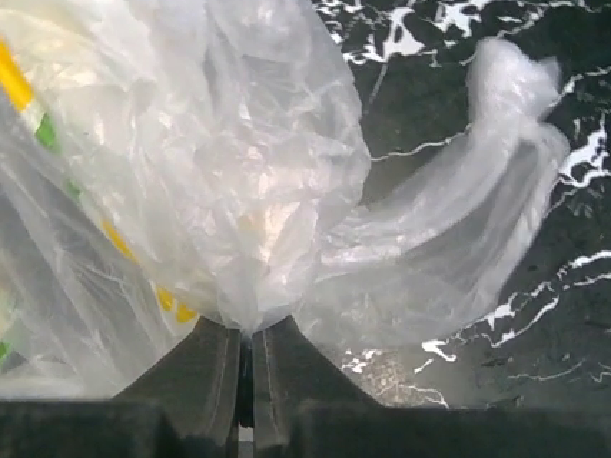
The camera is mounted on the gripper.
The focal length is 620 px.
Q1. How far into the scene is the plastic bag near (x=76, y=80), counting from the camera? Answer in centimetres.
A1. The depth is 12.9cm.

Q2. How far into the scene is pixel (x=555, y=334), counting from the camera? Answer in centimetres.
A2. The depth is 33.5cm.

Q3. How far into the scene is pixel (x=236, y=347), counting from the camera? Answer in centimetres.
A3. The depth is 10.2cm.

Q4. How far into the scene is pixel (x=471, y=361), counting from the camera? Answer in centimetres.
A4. The depth is 32.9cm.

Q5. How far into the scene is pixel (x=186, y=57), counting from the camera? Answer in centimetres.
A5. The depth is 13.6cm.

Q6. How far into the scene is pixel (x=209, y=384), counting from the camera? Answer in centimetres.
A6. The depth is 8.5cm.

